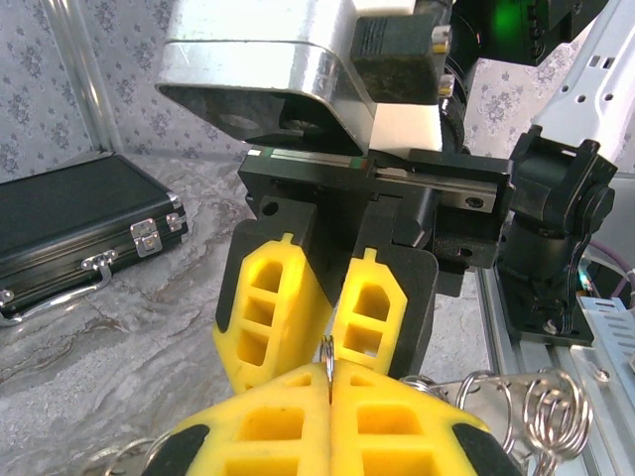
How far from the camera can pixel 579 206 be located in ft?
1.056

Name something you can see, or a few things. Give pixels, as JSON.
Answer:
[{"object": "keyring", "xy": [327, 355]}]

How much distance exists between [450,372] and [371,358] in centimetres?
24.0

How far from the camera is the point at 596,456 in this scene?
10.33 inches

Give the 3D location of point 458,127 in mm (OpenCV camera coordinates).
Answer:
(58, -47, 165)

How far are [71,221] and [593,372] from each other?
50.4 cm

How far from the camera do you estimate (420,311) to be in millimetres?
110

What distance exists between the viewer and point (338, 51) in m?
0.076

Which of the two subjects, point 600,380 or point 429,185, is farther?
point 600,380

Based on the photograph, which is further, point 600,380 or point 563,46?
point 563,46

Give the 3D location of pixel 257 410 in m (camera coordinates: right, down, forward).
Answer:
(-0.012, 0.031, 0.071)

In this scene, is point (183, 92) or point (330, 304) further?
point (330, 304)

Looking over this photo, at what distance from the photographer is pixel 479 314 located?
0.375 m

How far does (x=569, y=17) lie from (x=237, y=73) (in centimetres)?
17.4

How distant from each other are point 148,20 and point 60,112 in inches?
9.55

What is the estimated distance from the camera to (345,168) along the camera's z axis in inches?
5.21

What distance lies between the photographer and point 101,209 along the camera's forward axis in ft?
1.376

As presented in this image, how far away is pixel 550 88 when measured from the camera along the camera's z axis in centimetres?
58.5
